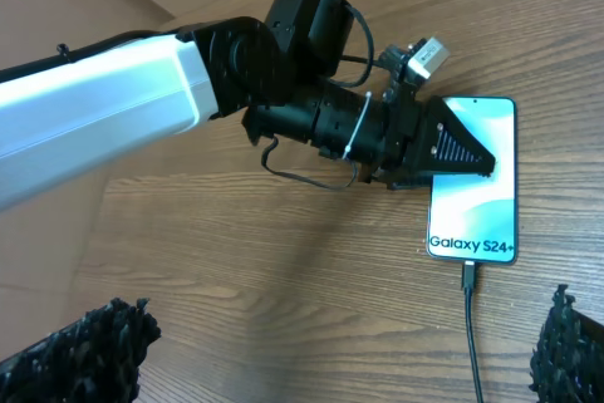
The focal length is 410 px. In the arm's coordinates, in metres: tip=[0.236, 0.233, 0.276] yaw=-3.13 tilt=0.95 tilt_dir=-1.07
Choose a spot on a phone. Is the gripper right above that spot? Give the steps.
Phone: at (474, 200)
Spot straight below the gripper: (545, 333)
Gap right in the picture ≈ -0.043 m
Gap up in the picture ≈ 0.116 m
Picture right, in the arm's axes = (cos(yaw), sin(yaw)) = (cos(-3.13), sin(-3.13)) = (-1.000, -0.012)
Picture up, in the arm's axes = (-sin(yaw), cos(yaw)) = (0.012, -1.000)
Move = gap right * picture right + gap up * picture up = -0.043 * (-1.000, -0.012) + 0.116 * (0.012, -1.000) = (0.044, -0.115) m
Target = tip + move = (0.236, 0.233) + (0.044, -0.115) = (0.280, 0.118) m
Distance to move = sqrt(0.044^2 + (-0.115)^2) = 0.123 m
Lined up (within 0.02 m)? 0.123 >= 0.02, so no
